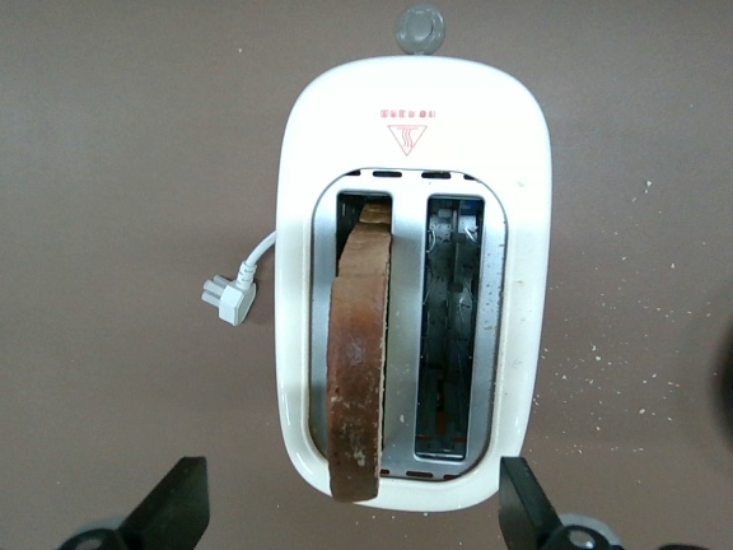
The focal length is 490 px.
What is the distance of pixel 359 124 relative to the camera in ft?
0.711

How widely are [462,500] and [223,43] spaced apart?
35.5 centimetres

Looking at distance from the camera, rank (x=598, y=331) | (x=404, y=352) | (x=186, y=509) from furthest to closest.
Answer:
1. (x=598, y=331)
2. (x=404, y=352)
3. (x=186, y=509)

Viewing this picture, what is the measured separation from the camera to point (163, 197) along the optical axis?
407 millimetres

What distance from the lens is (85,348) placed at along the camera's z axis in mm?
442

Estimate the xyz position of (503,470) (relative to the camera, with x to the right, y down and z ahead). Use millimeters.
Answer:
(40, 57, 141)

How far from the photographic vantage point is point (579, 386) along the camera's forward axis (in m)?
0.385

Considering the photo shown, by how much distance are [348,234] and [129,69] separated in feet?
0.896

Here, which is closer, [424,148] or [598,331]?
[424,148]

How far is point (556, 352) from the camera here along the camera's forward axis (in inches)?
15.09

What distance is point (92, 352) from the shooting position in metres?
0.442

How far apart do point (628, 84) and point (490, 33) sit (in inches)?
4.12

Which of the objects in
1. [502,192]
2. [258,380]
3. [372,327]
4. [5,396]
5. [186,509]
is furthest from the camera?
[5,396]

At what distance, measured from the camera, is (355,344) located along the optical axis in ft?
0.554

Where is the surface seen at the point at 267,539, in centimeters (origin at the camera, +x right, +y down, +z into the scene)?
(-9.0, 24.2, 45.0)

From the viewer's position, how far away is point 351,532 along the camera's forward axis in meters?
0.437

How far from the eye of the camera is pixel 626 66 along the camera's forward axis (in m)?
0.342

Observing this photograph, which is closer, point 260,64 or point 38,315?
point 260,64

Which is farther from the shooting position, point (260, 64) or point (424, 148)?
point (260, 64)

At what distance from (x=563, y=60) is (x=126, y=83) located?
0.333 m

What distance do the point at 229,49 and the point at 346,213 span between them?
0.730 ft

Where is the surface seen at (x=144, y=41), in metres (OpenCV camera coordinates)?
(-0.171, -0.181, 0.388)

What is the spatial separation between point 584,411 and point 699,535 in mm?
144
